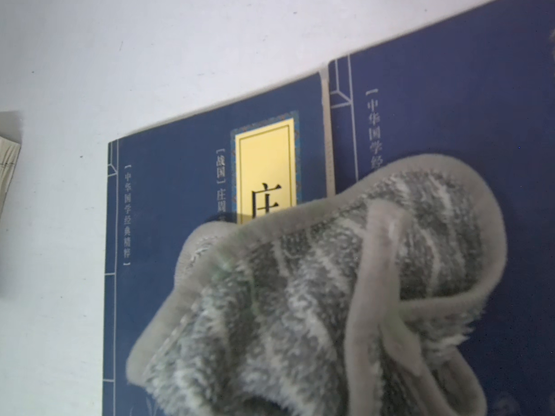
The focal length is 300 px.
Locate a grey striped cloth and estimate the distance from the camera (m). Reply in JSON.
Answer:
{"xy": [327, 289], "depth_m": 0.077}

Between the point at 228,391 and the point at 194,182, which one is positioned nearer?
the point at 228,391

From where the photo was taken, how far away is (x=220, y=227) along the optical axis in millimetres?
145

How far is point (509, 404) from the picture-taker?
78 mm

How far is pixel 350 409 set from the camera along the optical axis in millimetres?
65

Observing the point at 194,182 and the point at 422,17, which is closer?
the point at 422,17

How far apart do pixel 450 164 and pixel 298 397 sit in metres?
0.08

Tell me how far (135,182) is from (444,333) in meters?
0.17

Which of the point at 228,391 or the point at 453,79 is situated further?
the point at 453,79

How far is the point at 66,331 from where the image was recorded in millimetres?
202

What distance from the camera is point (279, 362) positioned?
0.243 ft

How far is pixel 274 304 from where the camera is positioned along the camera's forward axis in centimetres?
8.1

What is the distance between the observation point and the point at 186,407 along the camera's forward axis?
3.07 inches

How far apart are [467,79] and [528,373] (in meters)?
0.09

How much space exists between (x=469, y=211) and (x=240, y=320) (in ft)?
0.24

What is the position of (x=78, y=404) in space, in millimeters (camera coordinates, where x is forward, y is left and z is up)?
(190, 110, -105)

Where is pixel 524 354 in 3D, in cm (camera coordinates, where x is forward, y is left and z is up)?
(7.7, -7.5, -4.1)

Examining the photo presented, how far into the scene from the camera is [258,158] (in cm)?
14.2
